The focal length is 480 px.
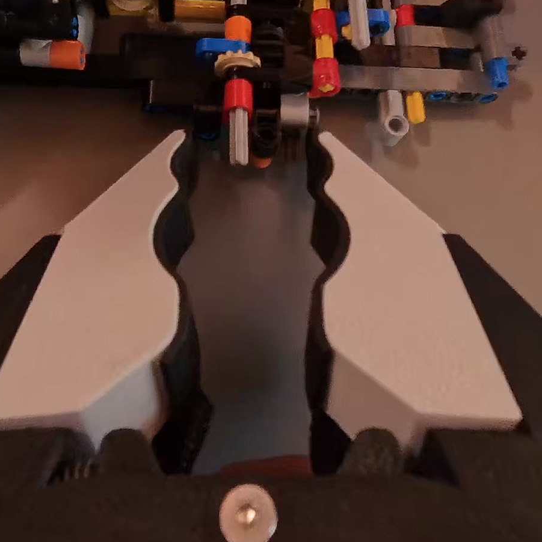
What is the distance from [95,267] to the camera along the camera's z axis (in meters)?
0.085

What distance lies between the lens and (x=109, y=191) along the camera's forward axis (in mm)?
102

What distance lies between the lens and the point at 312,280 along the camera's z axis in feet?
0.495

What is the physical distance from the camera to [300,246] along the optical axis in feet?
0.497

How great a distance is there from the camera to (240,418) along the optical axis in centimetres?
14.7

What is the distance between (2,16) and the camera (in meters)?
0.111

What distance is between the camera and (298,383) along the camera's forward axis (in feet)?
0.488
